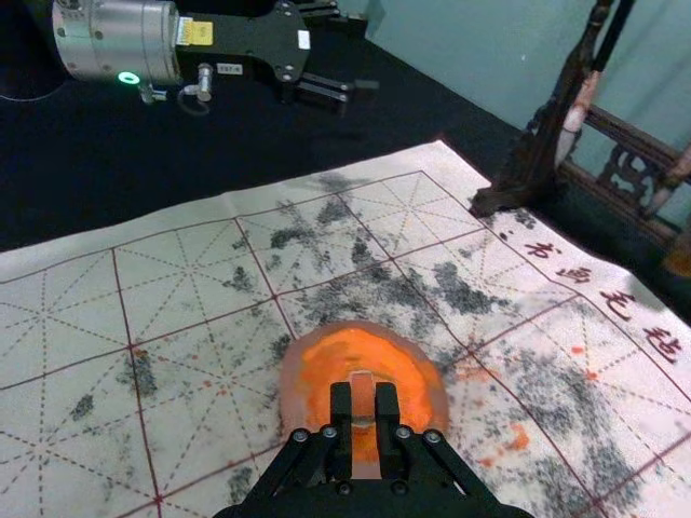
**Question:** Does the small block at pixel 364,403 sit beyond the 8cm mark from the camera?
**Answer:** yes

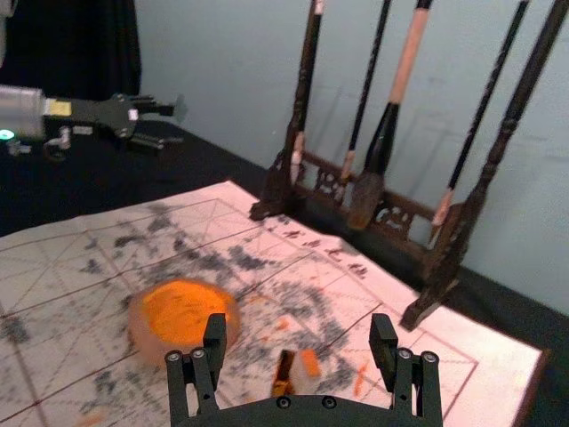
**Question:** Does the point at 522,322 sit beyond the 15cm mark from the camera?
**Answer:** yes

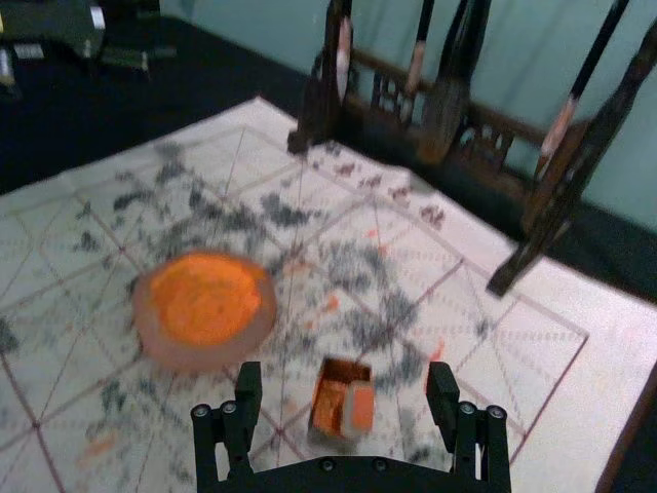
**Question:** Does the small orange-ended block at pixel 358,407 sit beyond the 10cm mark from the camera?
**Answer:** yes

